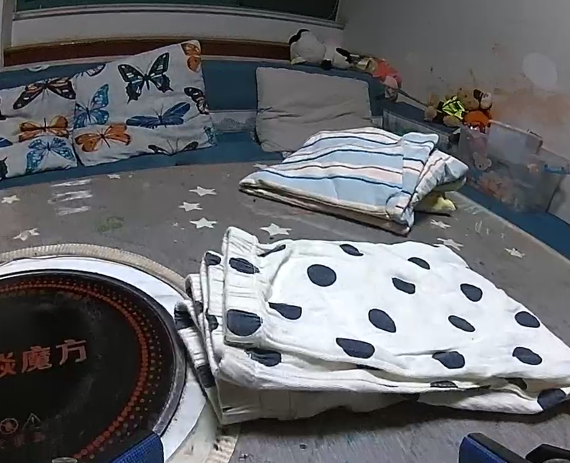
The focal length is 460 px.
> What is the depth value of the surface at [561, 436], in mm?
approx. 237 millimetres
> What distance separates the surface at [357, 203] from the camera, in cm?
approx. 49.8 centimetres
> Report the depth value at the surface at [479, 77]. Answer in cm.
approx. 204.2 centimetres
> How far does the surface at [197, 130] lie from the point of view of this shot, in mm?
approx. 1926 millimetres
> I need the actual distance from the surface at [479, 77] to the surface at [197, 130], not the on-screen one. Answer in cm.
approx. 133.6 centimetres
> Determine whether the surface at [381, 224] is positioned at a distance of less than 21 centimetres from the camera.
no
